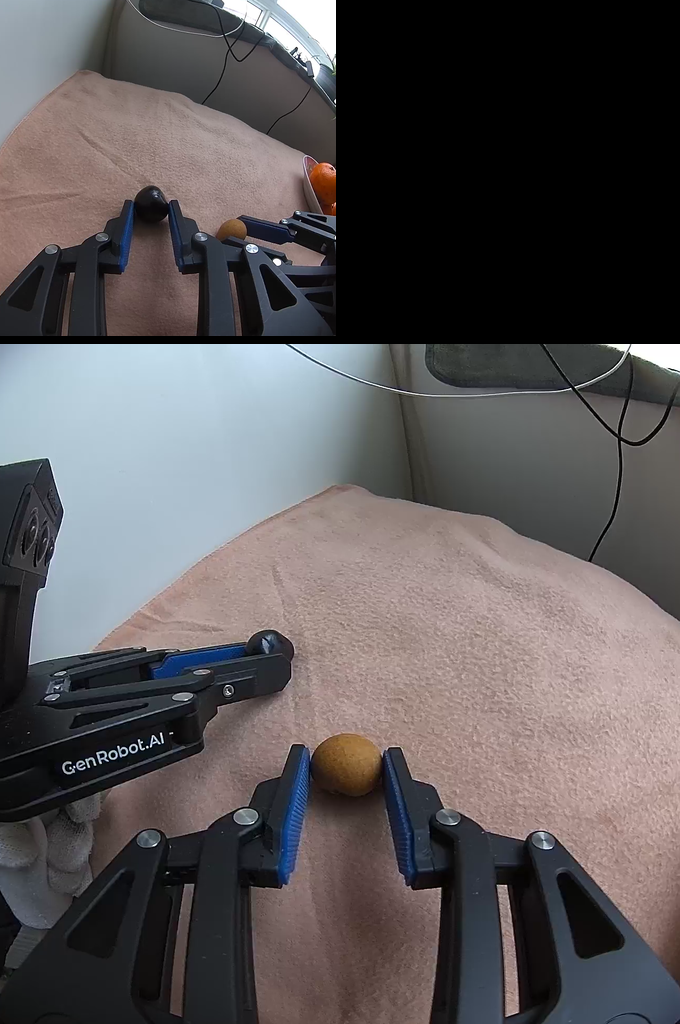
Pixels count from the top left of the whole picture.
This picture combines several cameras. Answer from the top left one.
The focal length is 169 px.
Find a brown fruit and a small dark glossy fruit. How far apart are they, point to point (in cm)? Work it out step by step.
Brown fruit: pixel (232, 229), depth ≈ 11.5 cm
Small dark glossy fruit: pixel (151, 202), depth ≈ 11.0 cm
Difference across the image ≈ 6.9 cm
Depth difference = 11.5 − 11.0 = 0.5 cm
Straight-line distance = √(difference across the image² + depth difference²) = √(6.9² + 0.5²) = 6.9 cm
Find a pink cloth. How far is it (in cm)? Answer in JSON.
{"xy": [127, 133], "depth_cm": 17.0}
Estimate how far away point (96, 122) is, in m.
0.167
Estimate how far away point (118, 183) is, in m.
0.133
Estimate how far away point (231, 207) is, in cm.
14.9
